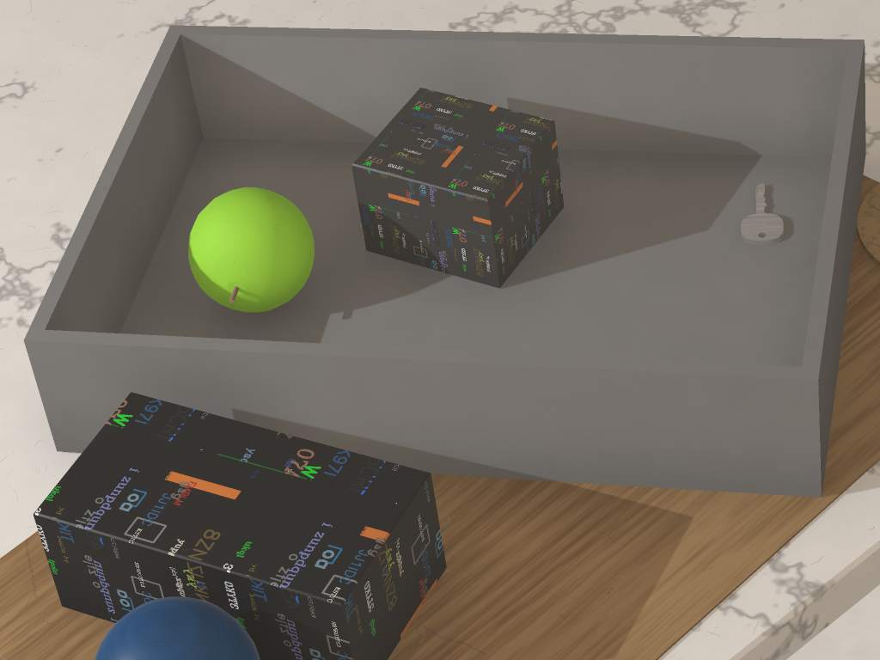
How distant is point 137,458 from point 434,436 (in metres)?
0.14

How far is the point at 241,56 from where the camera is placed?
4.706ft

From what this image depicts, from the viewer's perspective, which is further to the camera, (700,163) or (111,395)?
(700,163)

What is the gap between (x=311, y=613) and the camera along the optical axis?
1130mm

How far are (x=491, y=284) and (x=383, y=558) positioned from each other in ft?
0.81

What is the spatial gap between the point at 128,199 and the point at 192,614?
0.32 m

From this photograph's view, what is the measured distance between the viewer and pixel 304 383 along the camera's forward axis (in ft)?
4.05

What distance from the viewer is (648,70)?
1.39 metres

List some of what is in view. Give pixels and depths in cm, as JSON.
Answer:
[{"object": "box", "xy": [459, 186], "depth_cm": 132.3}]

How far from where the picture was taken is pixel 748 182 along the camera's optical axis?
54.83 inches

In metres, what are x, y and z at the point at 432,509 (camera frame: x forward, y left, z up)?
(1.181, 0.003, -0.081)

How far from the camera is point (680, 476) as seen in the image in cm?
122.7

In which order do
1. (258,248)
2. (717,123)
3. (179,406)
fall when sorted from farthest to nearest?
(717,123)
(258,248)
(179,406)

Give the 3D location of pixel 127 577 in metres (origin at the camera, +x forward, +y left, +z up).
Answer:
(1.178, 0.141, -0.112)

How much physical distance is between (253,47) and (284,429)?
0.27m

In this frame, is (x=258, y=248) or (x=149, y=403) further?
(x=258, y=248)

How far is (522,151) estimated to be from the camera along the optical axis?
133.8 cm

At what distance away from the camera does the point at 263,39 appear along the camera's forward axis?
1424 millimetres
